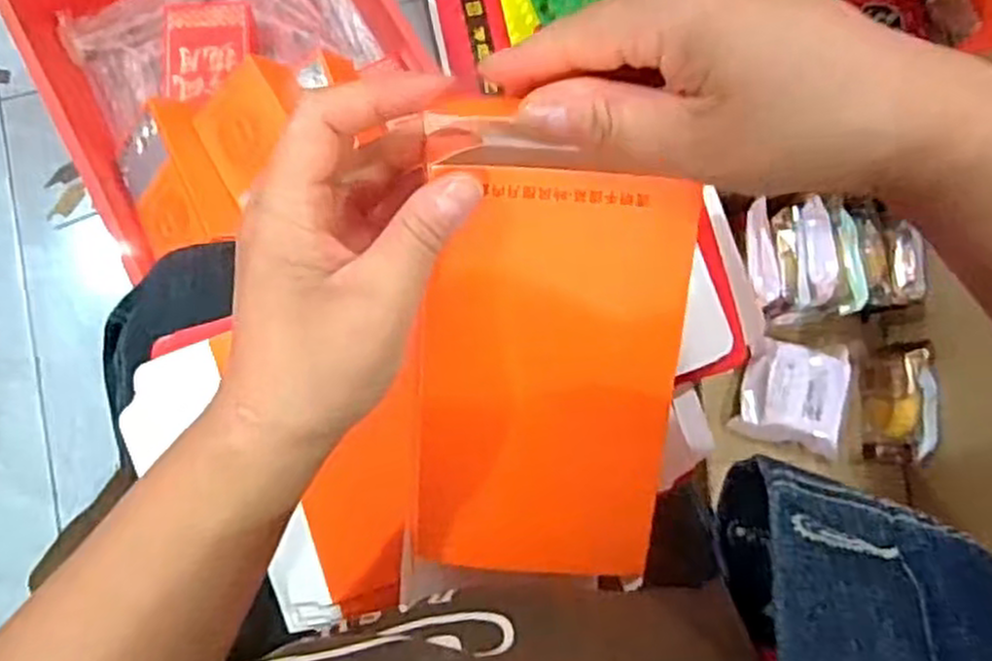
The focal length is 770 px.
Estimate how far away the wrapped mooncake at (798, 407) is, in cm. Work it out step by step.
Opposite edges: (741, 378), (848, 407)
Real span: about 11.7 cm
Apparent span = sqrt((848 - 741)^2 + (407 - 378)^2) = 111 px
Depth = focal length * real span / apparent span = 770 * 11.7 / 111 = 81.2 cm
